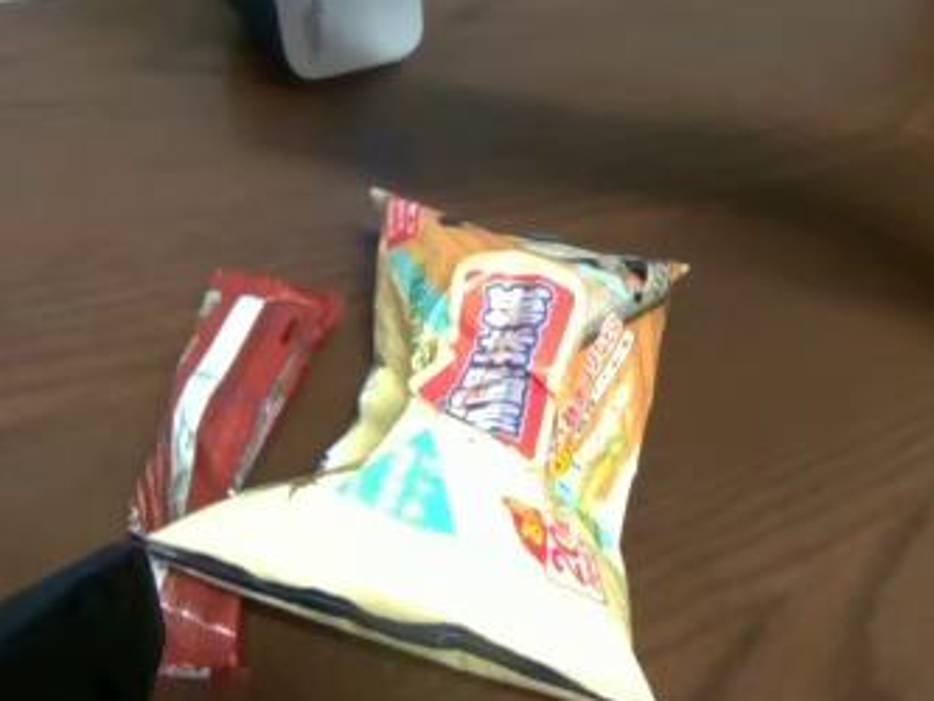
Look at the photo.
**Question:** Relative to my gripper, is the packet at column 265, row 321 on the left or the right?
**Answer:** left

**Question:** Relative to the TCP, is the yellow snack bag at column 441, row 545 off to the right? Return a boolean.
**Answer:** false

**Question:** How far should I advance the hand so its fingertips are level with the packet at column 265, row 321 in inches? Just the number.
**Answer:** 9.1

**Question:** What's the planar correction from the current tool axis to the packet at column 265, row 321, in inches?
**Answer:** 4.8 left, 3.7 down

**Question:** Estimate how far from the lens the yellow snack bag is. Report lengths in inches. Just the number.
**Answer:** 9.1

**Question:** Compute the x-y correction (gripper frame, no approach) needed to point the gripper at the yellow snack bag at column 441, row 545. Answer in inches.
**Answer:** 1.4 left, 3.6 down

